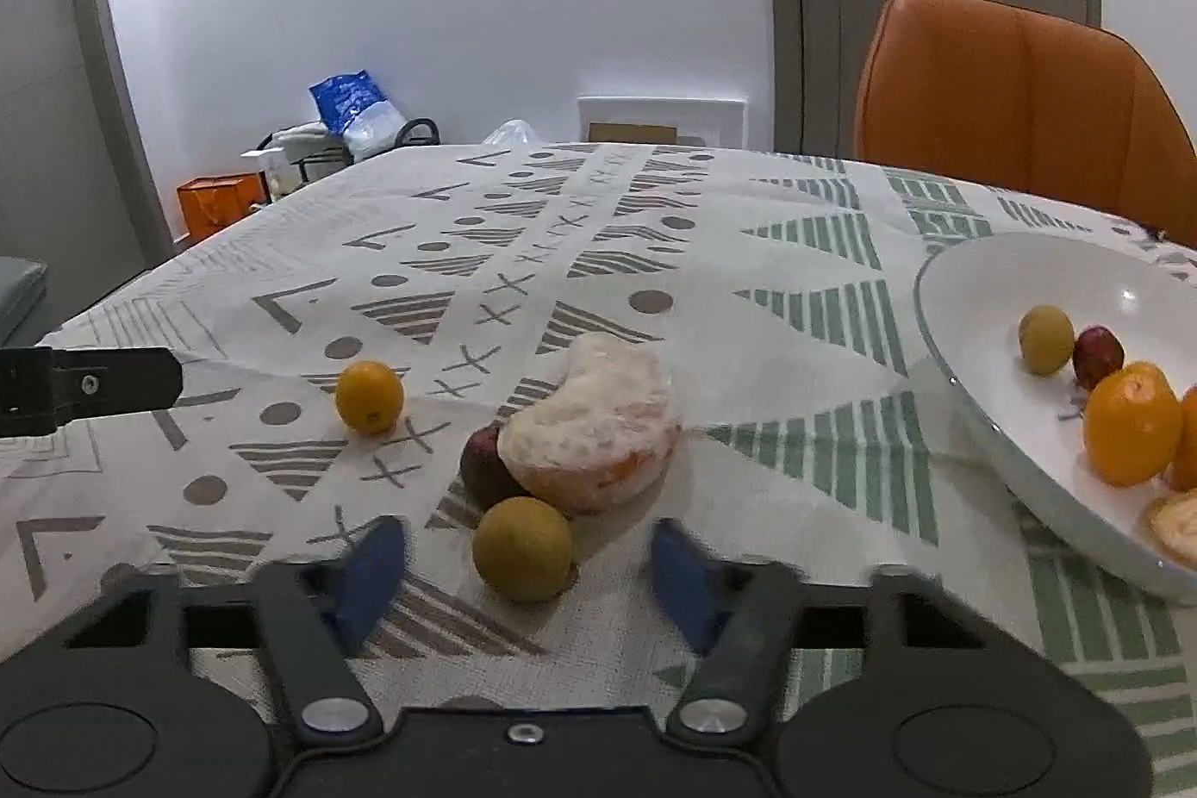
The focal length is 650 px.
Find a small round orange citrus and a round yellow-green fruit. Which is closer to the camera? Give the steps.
Small round orange citrus: at (370, 395), depth ≈ 21.6 cm
Round yellow-green fruit: at (523, 546), depth ≈ 14.9 cm
Compare the depths: 14.9 < 21.6
Closer: round yellow-green fruit
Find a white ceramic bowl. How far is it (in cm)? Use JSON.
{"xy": [965, 290], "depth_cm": 20.5}
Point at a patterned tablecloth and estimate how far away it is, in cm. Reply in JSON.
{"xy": [681, 239], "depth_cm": 31.8}
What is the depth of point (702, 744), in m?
0.052
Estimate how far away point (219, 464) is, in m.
0.218
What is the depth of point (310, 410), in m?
0.241
